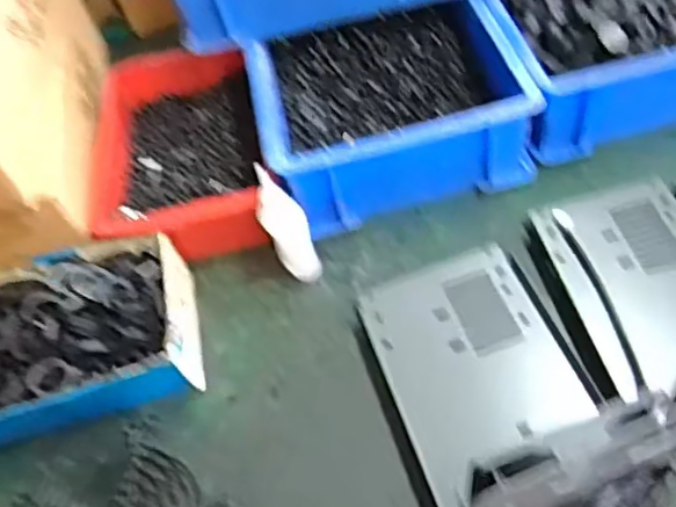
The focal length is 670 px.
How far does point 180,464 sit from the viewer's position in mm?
437

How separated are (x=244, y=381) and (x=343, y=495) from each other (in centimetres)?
10.3

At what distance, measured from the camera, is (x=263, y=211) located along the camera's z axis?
1.540 ft

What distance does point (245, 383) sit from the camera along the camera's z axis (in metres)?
0.465

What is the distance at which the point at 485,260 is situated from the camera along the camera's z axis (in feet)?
1.548

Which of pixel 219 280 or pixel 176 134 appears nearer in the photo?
pixel 219 280

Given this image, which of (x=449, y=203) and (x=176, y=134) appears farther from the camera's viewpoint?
(x=176, y=134)

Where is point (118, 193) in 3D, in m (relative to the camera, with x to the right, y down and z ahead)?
(-0.164, -0.047, 0.537)

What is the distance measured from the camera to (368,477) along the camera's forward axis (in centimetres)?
41.5

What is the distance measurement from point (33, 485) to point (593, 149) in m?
0.461

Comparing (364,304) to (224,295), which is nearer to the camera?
(364,304)

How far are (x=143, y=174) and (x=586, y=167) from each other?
360 mm

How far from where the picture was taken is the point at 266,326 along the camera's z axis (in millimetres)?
489

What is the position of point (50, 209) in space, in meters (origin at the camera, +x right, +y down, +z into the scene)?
(-0.184, -0.030, 0.466)

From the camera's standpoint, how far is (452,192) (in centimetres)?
53.1

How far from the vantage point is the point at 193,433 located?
44.9cm

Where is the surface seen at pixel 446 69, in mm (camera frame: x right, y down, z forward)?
(95, -160, 569)

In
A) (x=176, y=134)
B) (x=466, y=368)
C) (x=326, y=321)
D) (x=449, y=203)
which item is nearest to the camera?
(x=466, y=368)

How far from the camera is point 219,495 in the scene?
16.53 inches

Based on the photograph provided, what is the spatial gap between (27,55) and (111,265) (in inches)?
6.35

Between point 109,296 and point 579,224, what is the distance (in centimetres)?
32.9

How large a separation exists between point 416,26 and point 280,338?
0.300 meters

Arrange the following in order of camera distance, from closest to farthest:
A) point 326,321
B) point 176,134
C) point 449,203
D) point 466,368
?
point 466,368, point 326,321, point 449,203, point 176,134
